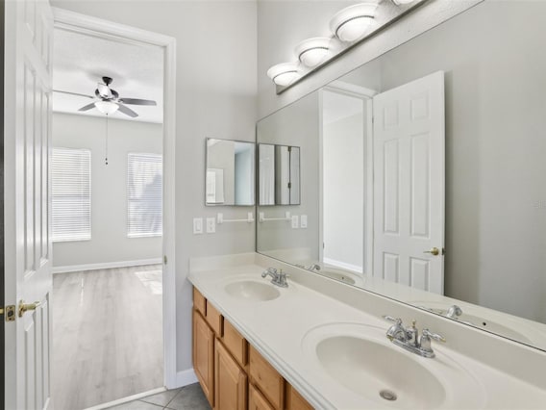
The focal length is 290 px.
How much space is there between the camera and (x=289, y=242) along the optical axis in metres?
1.99

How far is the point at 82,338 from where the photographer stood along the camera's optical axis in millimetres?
2677

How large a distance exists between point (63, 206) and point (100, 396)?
4197 millimetres

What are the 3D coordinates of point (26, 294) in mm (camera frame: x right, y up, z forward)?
(-992, -361, 1110)

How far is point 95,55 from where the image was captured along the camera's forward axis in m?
2.96

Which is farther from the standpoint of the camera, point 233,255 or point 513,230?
point 233,255

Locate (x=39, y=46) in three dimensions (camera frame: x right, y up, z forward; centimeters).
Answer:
(-113, 76, 134)

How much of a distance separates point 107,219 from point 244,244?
4.19 metres

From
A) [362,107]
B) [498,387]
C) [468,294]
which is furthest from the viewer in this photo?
[362,107]

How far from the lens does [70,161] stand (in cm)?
498

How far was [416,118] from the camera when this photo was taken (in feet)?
3.80

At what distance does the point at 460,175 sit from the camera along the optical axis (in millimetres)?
1026

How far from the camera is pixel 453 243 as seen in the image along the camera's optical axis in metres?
1.05

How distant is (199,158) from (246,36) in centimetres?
109

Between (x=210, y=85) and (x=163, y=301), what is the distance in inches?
64.0

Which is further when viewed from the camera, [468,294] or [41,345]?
[41,345]

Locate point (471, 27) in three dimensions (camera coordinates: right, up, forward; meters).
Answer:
(0.67, 0.60, 1.00)

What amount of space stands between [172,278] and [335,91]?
1.60 metres

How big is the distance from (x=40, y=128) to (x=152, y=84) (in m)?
2.85

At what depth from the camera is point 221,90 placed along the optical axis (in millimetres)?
2185

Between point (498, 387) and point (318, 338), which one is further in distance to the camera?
point (318, 338)

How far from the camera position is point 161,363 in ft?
7.60

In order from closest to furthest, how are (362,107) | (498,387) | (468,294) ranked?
(498,387), (468,294), (362,107)
